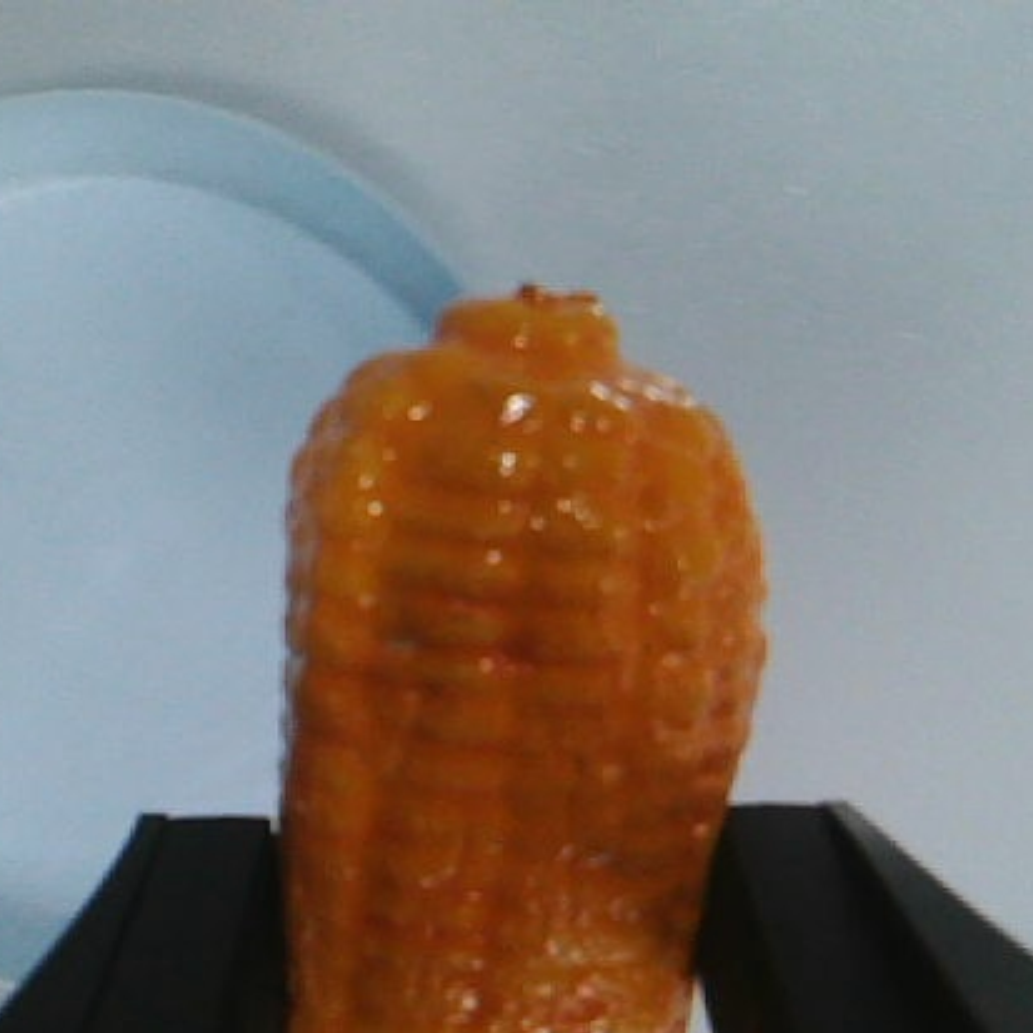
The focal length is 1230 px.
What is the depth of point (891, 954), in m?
0.091
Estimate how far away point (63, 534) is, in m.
0.265
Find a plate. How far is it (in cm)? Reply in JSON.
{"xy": [8, 388], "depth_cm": 26.5}
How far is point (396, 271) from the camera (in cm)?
26.1
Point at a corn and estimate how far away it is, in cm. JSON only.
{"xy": [529, 644], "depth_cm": 9.7}
